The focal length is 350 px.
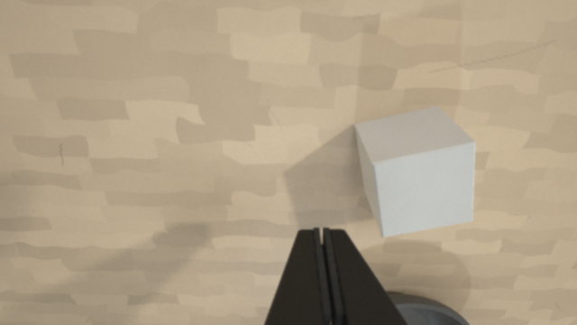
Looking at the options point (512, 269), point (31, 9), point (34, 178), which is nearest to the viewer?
point (31, 9)

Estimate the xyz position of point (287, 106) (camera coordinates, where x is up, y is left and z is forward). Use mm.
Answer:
(22, 1, 138)

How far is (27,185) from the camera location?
15.5cm

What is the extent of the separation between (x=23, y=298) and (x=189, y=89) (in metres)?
0.16

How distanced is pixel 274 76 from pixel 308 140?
0.03m

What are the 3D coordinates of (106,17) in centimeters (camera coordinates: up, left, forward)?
(5.0, 6.3, 12.1)

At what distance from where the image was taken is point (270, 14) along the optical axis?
0.398ft

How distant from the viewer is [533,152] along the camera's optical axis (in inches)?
5.90

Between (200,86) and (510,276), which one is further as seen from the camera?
(510,276)

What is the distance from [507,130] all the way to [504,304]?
0.373 feet

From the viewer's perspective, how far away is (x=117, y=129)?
5.60 inches

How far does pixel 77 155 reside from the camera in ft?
0.49

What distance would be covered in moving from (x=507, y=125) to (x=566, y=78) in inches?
1.01

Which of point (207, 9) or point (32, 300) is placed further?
point (32, 300)

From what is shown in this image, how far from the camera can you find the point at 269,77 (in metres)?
0.13

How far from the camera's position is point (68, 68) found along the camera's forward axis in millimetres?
130

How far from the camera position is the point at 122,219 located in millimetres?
165
